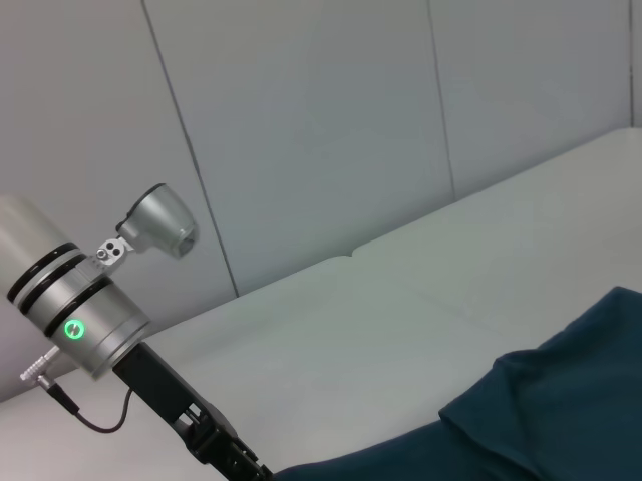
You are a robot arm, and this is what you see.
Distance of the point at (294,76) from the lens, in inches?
30.4 in
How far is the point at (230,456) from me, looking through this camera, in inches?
16.4 in
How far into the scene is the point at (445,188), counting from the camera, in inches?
37.0 in
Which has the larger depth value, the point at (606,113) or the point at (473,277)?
The point at (606,113)
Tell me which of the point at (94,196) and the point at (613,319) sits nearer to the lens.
The point at (613,319)
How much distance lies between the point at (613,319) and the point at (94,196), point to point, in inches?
22.3 in
